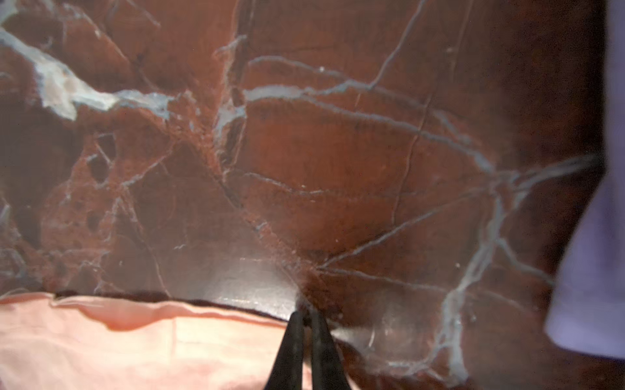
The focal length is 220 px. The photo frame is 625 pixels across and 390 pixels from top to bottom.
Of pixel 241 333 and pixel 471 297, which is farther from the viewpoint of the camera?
pixel 241 333

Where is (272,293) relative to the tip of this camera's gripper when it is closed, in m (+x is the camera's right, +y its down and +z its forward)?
(-0.013, -0.010, 0.003)

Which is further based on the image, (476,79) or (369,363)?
(369,363)

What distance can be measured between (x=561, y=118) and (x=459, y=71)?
34 millimetres

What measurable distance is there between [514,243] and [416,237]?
0.032 meters

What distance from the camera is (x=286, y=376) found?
62mm

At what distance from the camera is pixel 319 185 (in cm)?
8.5

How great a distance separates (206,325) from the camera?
0.348 ft

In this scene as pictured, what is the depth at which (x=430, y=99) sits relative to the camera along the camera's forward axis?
7.3 cm

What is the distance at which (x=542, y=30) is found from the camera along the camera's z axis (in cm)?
6.5

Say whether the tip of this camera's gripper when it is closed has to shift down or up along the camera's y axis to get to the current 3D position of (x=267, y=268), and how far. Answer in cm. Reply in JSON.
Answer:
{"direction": "up", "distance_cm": 2.1}

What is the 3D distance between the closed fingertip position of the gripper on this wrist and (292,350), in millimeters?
24

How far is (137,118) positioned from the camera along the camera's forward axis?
9.1 centimetres

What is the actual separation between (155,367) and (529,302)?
0.561ft

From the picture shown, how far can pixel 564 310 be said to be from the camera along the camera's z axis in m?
0.073

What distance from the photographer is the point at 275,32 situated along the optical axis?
0.076 metres

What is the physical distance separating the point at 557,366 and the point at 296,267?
105mm

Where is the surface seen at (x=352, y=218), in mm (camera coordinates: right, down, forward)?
(18, 8, 85)

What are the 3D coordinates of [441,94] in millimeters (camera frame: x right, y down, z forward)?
(45, -31, 72)

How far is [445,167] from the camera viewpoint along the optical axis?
0.250 feet

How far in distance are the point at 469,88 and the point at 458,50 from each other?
0.038 feet

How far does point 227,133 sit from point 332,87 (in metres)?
0.043

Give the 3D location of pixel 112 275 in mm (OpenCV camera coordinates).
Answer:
(-96, 37, 110)

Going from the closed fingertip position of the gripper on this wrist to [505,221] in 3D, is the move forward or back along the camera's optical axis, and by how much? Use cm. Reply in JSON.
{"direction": "back", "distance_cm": 1.8}

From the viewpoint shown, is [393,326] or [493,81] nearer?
[493,81]
